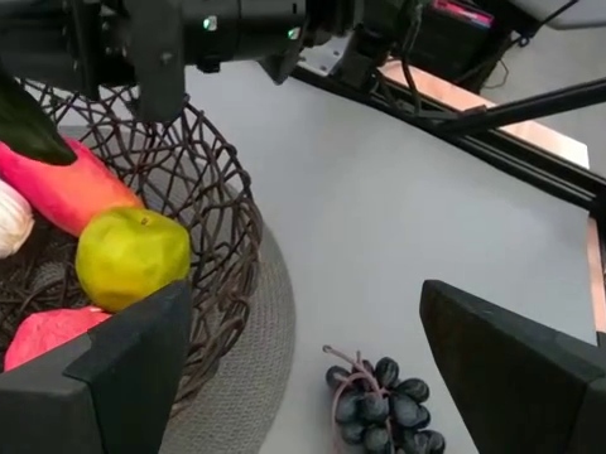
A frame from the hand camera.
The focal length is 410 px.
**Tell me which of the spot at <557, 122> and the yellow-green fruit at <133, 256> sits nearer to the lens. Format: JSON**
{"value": "yellow-green fruit at <133, 256>"}

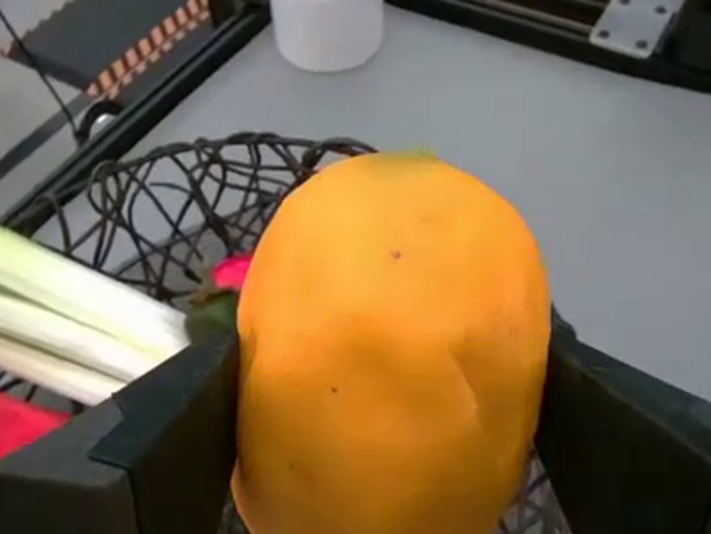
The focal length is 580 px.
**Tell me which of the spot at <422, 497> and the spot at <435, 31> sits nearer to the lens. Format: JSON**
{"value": "spot at <422, 497>"}

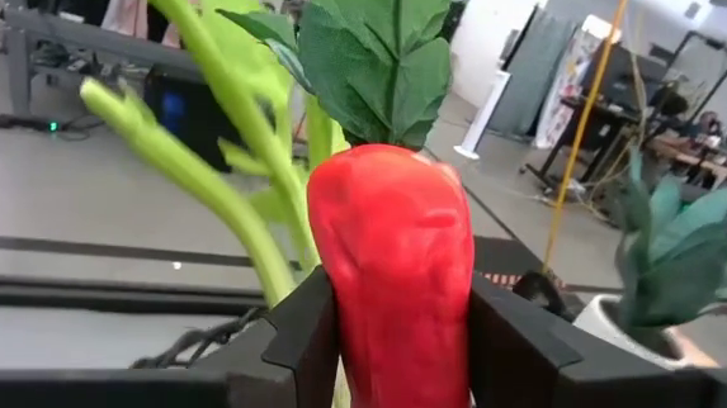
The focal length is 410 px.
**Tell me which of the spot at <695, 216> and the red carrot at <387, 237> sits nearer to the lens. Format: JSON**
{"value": "red carrot at <387, 237>"}

